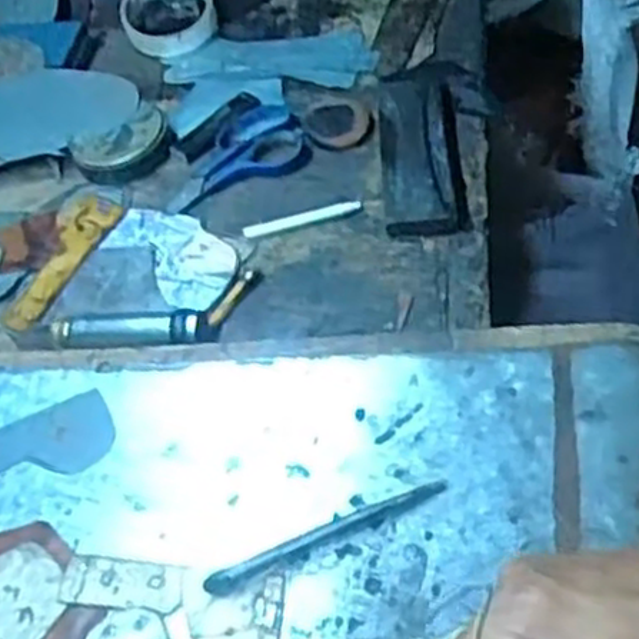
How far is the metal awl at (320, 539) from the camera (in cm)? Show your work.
Edges: (204, 590), (445, 481)
Physical span ≈ 13.9 cm
Span in pixels = √((445 - 204)² + (590 - 481)²) = 265 px
Focal length ≈ 980 px
Depth = focal length × physical span / span in pixels = 980 × 13.9 / 265 = 51.4 cm
